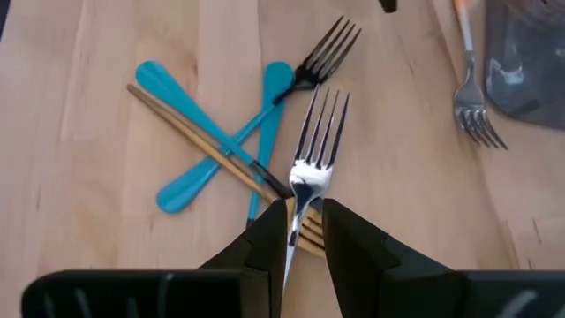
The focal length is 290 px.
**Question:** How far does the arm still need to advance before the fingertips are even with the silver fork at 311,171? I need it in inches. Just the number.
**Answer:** 2.7

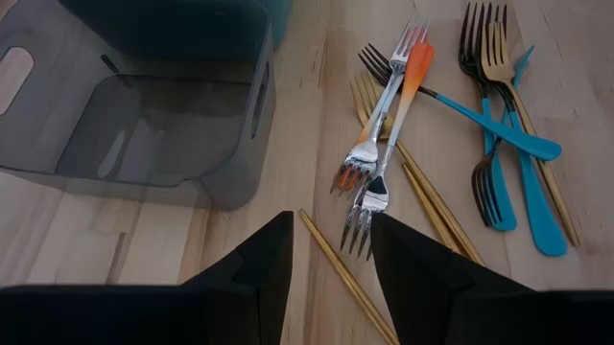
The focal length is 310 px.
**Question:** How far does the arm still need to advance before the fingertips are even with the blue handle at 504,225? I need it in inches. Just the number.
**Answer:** 3.8

